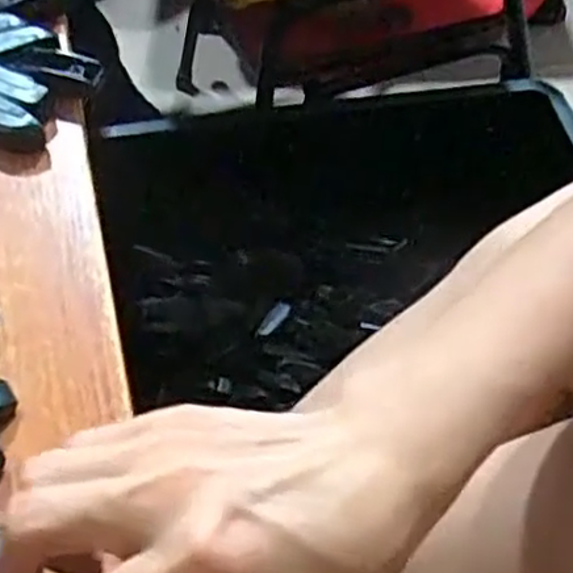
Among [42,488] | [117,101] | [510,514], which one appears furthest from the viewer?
[117,101]

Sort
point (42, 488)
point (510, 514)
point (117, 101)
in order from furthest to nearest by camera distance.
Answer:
point (117, 101)
point (510, 514)
point (42, 488)

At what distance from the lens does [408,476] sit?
26.7cm

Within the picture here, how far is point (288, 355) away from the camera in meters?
0.806

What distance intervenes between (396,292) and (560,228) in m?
0.536

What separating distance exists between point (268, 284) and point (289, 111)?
175mm

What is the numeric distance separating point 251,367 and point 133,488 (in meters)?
0.555

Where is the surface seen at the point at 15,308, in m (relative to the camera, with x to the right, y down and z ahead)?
(-0.115, 0.008, 0.356)

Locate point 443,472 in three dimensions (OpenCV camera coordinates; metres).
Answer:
(0.047, 0.054, 0.269)

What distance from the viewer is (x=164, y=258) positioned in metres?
0.818

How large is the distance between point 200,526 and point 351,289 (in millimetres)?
629

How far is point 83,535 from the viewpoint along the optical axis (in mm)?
240

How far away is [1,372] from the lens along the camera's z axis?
0.340 m

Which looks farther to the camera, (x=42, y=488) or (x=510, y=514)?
(x=510, y=514)

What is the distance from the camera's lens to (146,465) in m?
0.251

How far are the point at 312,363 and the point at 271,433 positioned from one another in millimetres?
533

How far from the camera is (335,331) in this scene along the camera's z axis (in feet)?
2.727

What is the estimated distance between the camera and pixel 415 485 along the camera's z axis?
0.873 feet

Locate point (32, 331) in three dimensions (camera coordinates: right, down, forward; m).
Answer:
(-0.106, 0.018, 0.351)

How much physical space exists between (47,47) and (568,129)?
563mm

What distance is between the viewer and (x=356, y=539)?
10.04 inches
